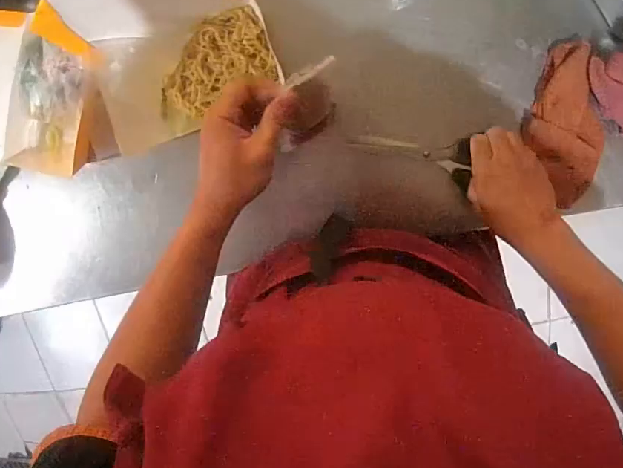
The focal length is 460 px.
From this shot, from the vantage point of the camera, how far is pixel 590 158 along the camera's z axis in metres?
0.48

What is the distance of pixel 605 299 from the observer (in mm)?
360

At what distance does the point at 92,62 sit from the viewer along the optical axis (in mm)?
454

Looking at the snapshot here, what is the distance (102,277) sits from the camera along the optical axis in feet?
1.95

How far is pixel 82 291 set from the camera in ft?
2.01

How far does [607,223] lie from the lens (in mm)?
1412

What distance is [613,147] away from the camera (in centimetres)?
48.7

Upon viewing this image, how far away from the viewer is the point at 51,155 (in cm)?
54.3
